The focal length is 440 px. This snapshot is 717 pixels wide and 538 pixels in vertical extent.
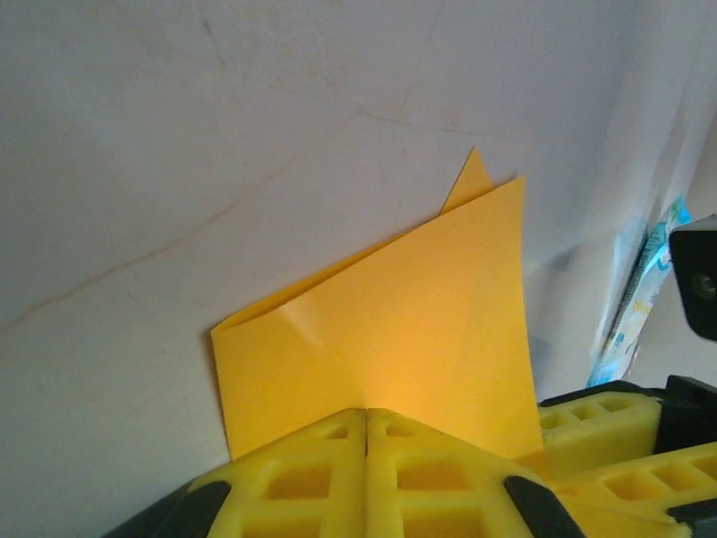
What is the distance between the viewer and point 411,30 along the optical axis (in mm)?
72

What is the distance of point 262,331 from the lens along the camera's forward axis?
0.217 feet

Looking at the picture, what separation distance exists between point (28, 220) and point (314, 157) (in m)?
0.036

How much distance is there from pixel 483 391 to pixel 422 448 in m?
0.065

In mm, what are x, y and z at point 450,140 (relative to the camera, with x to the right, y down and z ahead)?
(19, -26, 91)

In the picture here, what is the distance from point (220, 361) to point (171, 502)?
0.071 ft

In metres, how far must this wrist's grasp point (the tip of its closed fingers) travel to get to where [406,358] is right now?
0.018

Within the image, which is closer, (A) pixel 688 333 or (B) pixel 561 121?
(B) pixel 561 121

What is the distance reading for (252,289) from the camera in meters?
0.062

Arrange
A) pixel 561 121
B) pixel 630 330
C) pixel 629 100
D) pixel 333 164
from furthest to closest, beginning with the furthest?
pixel 630 330 > pixel 629 100 > pixel 561 121 > pixel 333 164

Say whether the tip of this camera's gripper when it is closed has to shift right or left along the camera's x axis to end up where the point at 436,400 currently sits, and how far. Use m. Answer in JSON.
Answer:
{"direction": "right", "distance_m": 0.019}

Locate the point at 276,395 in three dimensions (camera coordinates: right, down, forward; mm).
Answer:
(-14, 21, 72)

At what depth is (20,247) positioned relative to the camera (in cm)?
4.0

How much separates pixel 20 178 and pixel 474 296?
99 mm

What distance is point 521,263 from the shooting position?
0.145m

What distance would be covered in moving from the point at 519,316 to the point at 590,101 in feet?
0.263

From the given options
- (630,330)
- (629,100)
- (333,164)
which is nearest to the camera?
(333,164)

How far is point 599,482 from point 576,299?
126 millimetres

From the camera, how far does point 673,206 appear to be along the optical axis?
34.4cm

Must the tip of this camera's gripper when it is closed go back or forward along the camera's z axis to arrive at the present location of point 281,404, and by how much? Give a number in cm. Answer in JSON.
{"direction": "back", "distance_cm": 2.0}

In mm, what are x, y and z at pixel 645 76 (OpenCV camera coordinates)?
(132, -88, 200)

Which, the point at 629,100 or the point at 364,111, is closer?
the point at 364,111

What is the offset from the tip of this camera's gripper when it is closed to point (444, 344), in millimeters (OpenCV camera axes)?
(20, -16, 17)

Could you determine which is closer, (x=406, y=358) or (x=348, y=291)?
(x=348, y=291)

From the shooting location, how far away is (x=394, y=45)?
0.228 feet

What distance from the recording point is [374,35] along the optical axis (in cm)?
6.6

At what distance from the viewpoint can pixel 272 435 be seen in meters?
0.074
